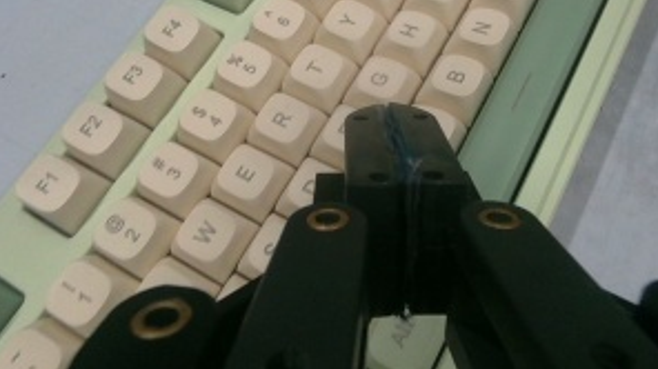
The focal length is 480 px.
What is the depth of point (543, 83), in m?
0.133
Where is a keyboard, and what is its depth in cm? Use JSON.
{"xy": [456, 14], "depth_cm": 14.9}
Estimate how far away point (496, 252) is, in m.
0.069
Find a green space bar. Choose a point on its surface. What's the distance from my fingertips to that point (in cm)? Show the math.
Where the fingertips would meet: pixel (382, 157), depth ≈ 10.8 cm
Green space bar: pixel (496, 154), depth ≈ 12.7 cm
Ahead = object depth - fingertip depth = 12.7 - 10.8 = 1.9 cm
Right of the fingertips ≈ 3.1 cm
Down from the fingertips ≈ -0.2 cm
Straight-line distance = √(ahead² + right² + down²) = √(1.9² + 3.1² + (-0.2)²) = 3.6 cm
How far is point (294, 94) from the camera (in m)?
0.142
